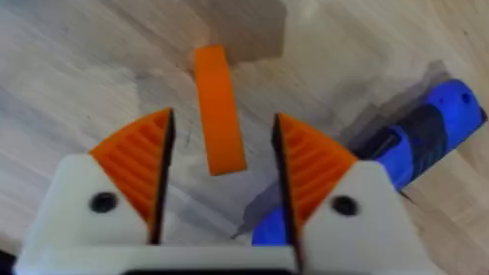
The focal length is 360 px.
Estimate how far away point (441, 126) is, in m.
0.249
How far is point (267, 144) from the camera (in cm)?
28.6
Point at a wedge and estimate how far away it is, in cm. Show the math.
Position in the image: (217, 109)
Endpoints: (200, 112), (235, 106)
Span in the image = sqrt((235 - 200)**2 + (112 - 106)**2) = 36 px
Real span ~ 1.9 cm
Distance = focal length * real span / span in the image = 360 * 1.9 / 36 = 19.0 cm
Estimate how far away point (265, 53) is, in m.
0.250
